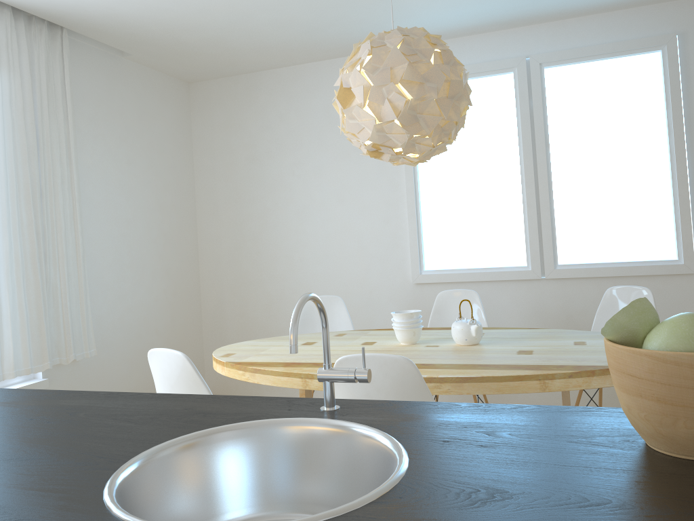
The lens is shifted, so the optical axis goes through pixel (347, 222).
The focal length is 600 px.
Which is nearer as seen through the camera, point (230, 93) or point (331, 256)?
point (331, 256)

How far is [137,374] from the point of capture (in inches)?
171

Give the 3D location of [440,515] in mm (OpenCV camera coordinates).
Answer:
(101, 313, 643)

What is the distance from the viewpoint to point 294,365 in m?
2.60

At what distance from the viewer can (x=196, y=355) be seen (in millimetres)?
5052

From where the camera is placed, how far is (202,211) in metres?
5.18

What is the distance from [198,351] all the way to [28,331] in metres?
1.87

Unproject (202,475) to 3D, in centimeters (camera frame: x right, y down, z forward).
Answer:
(-23, 40, 95)

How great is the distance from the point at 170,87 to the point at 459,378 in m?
3.74

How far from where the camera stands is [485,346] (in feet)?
9.00

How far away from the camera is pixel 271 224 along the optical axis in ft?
16.3

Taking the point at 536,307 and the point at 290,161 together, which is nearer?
the point at 536,307

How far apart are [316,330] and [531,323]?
61.2 inches

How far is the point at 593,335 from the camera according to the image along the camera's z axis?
2.86 metres

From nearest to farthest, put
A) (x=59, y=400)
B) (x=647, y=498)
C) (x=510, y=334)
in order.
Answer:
(x=647, y=498), (x=59, y=400), (x=510, y=334)

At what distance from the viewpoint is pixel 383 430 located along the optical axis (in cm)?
94

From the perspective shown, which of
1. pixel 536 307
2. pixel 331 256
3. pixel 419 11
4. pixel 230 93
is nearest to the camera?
pixel 419 11

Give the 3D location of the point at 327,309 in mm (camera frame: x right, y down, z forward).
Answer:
(-131, 564, 3920)

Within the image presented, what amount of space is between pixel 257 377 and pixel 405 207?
2.30 meters

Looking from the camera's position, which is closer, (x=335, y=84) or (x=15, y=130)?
(x=335, y=84)

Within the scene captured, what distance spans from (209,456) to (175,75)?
447 cm

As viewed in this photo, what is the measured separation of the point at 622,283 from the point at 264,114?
3.01 metres

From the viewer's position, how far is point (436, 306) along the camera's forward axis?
3.79 meters
